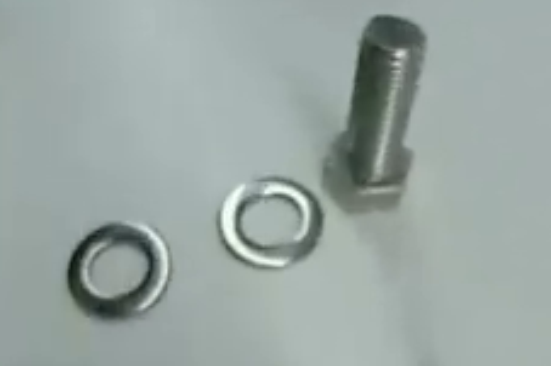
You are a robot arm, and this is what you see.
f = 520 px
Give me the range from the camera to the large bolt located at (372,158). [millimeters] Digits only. 168
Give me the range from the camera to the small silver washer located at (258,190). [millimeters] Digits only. 186
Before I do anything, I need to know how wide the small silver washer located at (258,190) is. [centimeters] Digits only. 3.5
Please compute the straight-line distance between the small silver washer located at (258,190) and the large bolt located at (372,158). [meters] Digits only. 0.043
